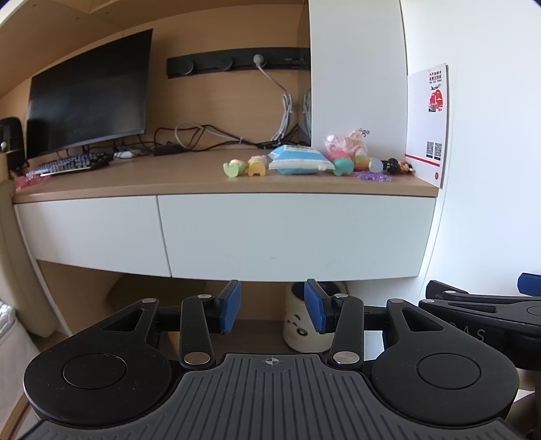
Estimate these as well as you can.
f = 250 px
The range from the camera to pixel [415, 170] is 428 millimeters.
Of pixel [304, 247] and pixel [386, 293], the one sitting further away is pixel [386, 293].
Of pixel [289, 106] and pixel [193, 392], the one with the larger depth is pixel [289, 106].
Pixel [175, 286] lies at roughly 884 millimeters from the camera.
The distance from the camera to pixel [218, 41] is 714 millimeters.
